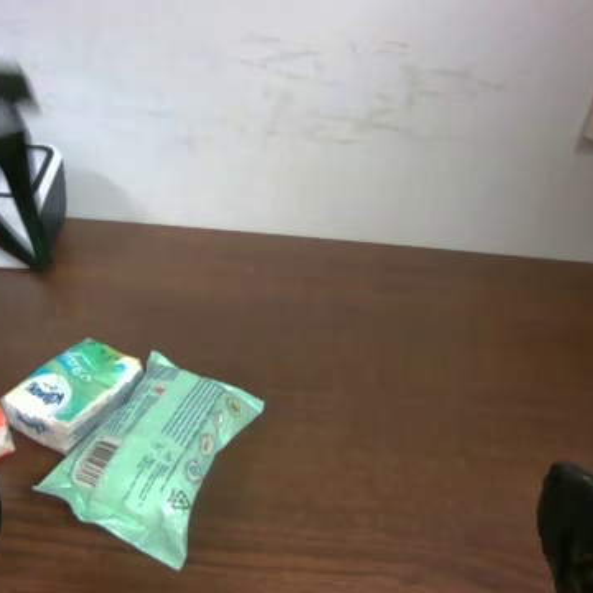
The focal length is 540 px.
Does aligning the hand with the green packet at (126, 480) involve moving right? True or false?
false
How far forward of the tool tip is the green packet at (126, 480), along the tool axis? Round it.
Estimated 13 centimeters.
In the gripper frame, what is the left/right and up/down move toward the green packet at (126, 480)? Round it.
Move the gripper 7 centimeters left and 12 centimeters down.
